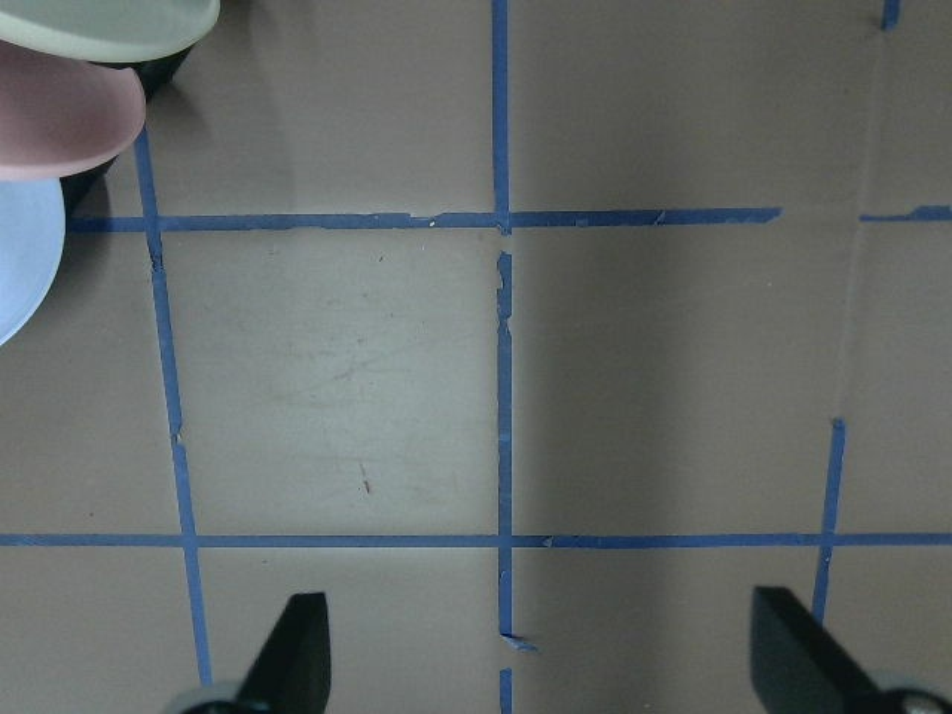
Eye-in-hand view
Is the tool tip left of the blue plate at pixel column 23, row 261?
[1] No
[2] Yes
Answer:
1
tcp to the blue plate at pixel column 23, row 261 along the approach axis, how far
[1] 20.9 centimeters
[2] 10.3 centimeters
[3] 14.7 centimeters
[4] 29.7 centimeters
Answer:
4
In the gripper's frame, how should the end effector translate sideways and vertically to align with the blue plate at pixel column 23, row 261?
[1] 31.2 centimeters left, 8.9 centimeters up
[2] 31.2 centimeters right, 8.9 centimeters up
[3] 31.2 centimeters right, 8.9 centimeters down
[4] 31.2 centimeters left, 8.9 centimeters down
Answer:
1
